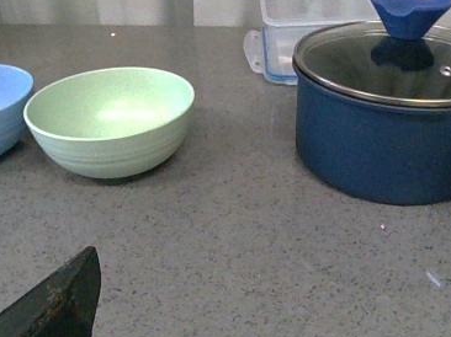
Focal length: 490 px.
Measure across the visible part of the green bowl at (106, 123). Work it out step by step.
Physical size: about 12.3 cm
Opposite edges: (26, 122), (189, 122)
Size in the image = 189 - 26 = 163 px
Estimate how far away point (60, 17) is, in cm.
77.0
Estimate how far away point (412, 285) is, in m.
0.29
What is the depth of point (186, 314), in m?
0.28
